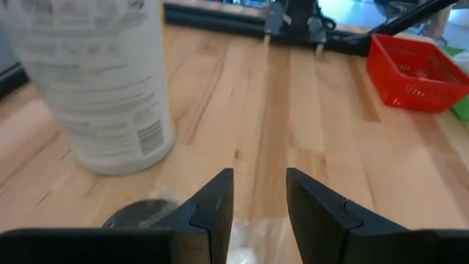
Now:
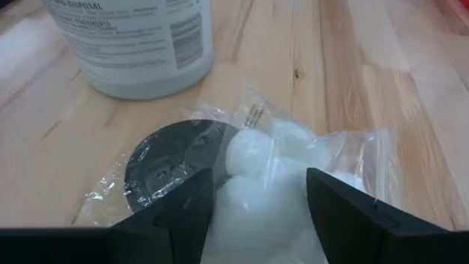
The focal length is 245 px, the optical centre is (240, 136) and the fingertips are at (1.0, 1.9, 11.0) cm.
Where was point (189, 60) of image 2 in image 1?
[152, 148]
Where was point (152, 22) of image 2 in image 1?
[124, 131]
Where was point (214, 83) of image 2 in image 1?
[172, 162]
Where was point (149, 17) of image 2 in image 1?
[122, 128]
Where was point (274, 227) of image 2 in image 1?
out of view
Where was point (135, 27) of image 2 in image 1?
[111, 134]
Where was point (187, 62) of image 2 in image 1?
[150, 150]
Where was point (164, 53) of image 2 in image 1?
[132, 147]
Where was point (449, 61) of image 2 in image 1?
[356, 145]
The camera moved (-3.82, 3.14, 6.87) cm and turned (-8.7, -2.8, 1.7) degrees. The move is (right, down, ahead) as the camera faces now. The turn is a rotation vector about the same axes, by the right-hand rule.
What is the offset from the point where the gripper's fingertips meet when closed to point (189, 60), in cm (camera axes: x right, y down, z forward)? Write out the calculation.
In image 1: (152, 148)
Lens distortion: small
Without the rotation = (152, 148) rotated by (8.7, 2.8, -1.7) degrees = (165, 113)
Parallax in y = 113 - 60 = 53 px
Pixels from centre = 113 - 136 = -23 px
Depth = (focal length · move down - pixels from centre · move ahead) / parallax = (245 · 3.14 - (-23) · 6.87) / 53 = (769.3 - (-158.01)) / 53 = 927.31 / 53 = 17.5 cm
Right of the camera = (x - centre x) · depth / focal length = (189 - 240) · 17.5 / 245 = -3.6 cm
Down from the camera = (y - centre y) · depth / focal length = (60 - 136) · 17.5 / 245 = -5.4 cm
From the fingertips = (right, down, depth) - fingertips = (-3.6, -5.4, 17.5) - (1.0, 1.9, 11.0) = (-4.6, -7.3, 6.5) cm
Between the fingers? no
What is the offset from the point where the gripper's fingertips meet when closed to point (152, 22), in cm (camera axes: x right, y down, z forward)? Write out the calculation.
In image 1: (124, 131)
Lens distortion: small
Without the rotation = (124, 131) rotated by (8.7, 2.8, -1.7) degrees = (136, 97)
Parallax in y = 97 - 22 = 75 px
Pixels from centre = 97 - 136 = -39 px
Depth = (focal length · move down - pixels from centre · move ahead) / parallax = (245 · 3.14 - (-39) · 6.87) / 75 = (769.3 - (-267.93)) / 75 = 1037.23 / 75 = 13.8 cm
Right of the camera ≈ -5.1 cm
Down from the camera ≈ -6.6 cm
From the fingertips = (right, down, depth) - fingertips = (-5.1, -6.6, 13.8) - (1.0, 1.9, 11.0) = (-6.1, -8.5, 2.8) cm
Between the fingers? no
